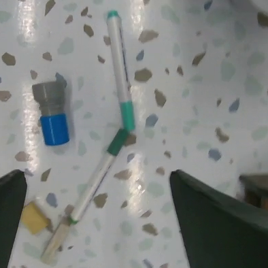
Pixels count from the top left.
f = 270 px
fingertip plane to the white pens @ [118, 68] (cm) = 16.0
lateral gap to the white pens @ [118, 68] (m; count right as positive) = +0.021
